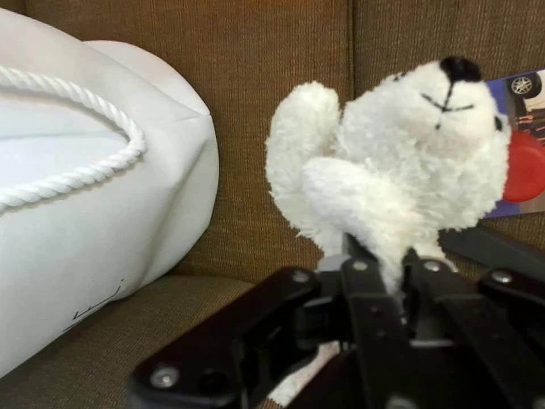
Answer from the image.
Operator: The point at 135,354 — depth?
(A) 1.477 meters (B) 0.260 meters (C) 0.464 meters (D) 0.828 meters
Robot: (C) 0.464 meters
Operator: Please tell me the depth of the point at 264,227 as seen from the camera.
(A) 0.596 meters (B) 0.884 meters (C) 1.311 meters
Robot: (A) 0.596 meters
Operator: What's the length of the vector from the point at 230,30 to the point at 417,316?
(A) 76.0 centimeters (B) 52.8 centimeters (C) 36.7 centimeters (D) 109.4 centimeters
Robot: (B) 52.8 centimeters
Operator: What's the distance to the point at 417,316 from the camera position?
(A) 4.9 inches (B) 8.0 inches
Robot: (A) 4.9 inches
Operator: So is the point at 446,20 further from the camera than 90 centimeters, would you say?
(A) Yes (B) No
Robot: (B) No
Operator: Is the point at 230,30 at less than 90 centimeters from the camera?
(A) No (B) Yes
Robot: (B) Yes
